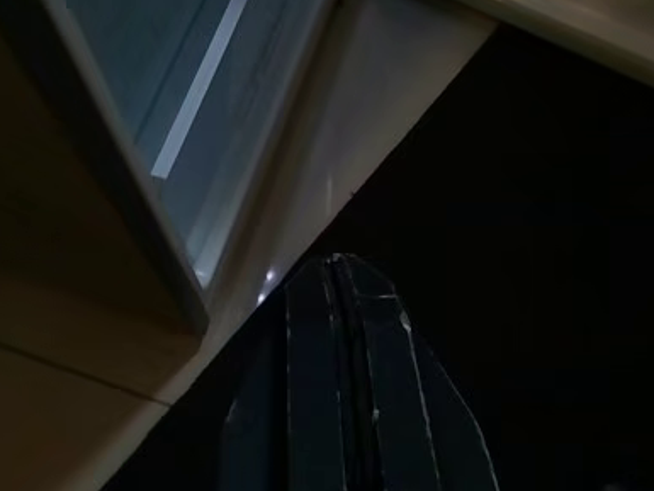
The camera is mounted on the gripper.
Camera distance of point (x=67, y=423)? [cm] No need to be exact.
67 cm, roughly.

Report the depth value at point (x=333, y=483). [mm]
I'd say 70 mm.

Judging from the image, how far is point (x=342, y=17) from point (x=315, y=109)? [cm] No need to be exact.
approx 14 cm

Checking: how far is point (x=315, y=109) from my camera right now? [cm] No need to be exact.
Estimated at 79 cm.

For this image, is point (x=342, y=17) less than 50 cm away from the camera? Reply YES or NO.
NO

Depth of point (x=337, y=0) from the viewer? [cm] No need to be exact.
The depth is 83 cm.

